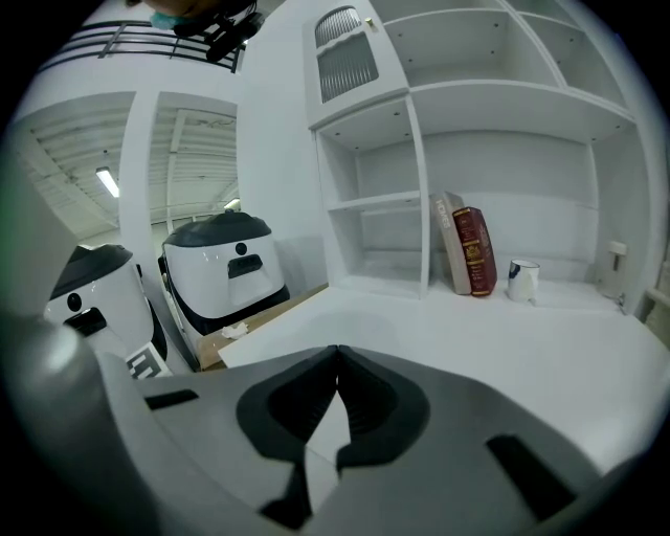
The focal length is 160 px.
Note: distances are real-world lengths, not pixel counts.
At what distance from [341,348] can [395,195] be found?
0.364 m

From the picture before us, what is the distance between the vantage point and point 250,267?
0.683 m

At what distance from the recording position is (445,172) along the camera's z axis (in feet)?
1.440

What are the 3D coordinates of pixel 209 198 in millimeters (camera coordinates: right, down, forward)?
(-4190, -2269, 4110)

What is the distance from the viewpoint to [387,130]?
39.7 centimetres

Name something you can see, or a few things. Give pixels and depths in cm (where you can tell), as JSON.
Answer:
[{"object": "dark red book", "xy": [473, 251], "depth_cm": 32.3}, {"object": "small white mug", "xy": [523, 281]}]

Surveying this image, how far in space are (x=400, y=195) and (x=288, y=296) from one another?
0.812 metres

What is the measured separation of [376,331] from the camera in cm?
28.5

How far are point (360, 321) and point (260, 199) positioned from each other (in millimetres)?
1194

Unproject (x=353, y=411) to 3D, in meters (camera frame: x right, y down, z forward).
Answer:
(0.011, 0.098, 0.085)

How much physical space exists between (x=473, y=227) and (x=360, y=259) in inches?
16.92

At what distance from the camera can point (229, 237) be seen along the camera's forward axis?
1.945 feet

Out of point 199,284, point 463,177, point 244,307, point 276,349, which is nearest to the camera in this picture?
point 276,349

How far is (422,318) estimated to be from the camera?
0.300 m

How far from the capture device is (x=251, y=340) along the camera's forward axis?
28.0cm

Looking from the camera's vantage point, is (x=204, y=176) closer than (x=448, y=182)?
No

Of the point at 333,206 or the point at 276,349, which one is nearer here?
the point at 276,349

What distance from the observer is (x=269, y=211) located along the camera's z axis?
3.470 feet
